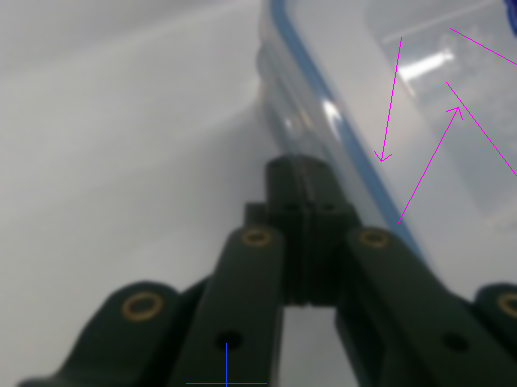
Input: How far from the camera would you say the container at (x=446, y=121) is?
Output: 178 mm
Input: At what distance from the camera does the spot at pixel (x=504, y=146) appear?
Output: 179 mm
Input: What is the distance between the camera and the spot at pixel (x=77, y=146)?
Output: 155 mm
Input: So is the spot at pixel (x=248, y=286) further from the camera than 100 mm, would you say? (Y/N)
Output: N
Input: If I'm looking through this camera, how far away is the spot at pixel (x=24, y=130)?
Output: 153 mm
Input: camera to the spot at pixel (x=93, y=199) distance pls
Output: 152 mm
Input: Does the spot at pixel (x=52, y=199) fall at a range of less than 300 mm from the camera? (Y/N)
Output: Y
